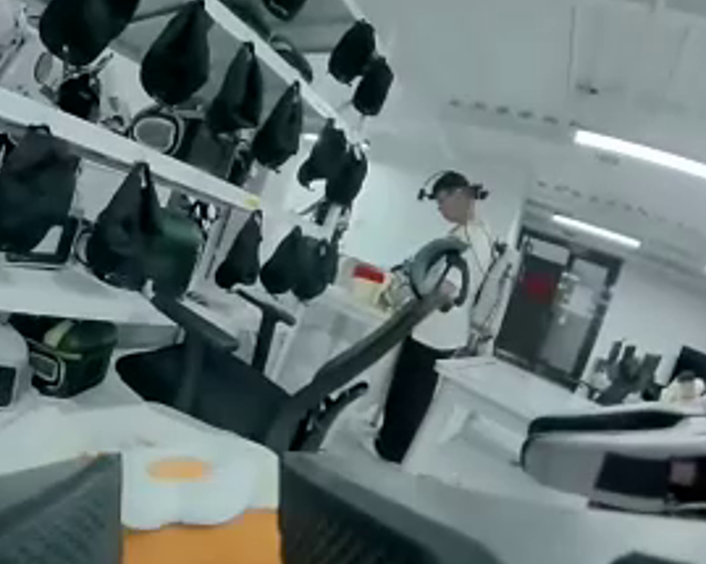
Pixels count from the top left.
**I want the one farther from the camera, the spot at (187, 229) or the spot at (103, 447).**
The spot at (187, 229)

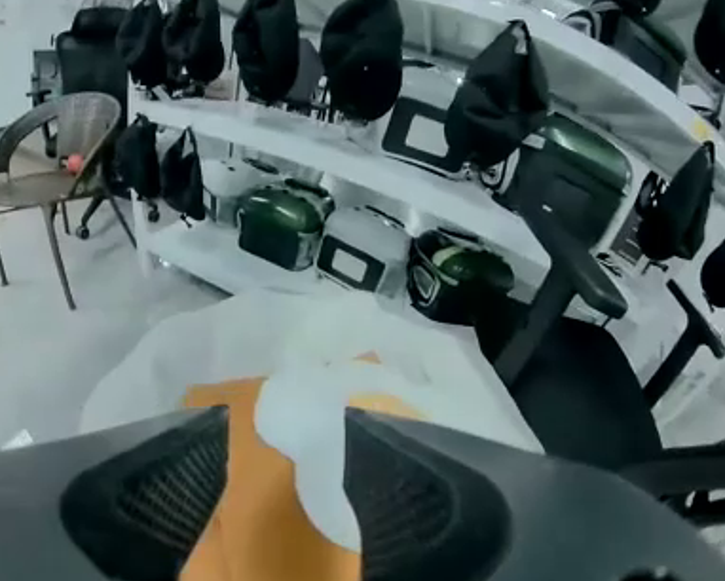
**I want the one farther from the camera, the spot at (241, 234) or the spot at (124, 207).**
The spot at (124, 207)

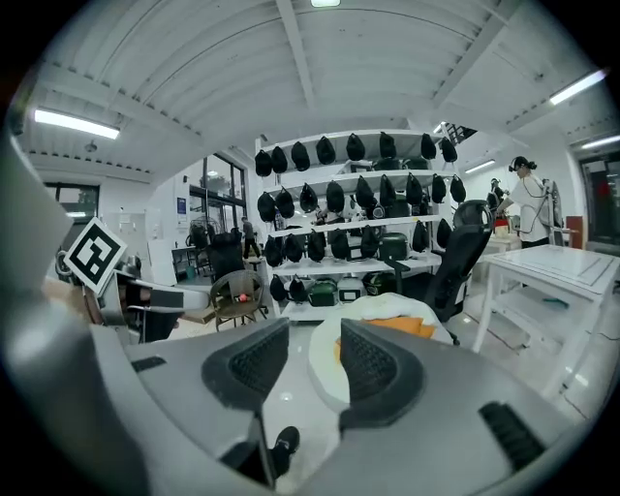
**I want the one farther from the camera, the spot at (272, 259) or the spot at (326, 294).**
The spot at (326, 294)

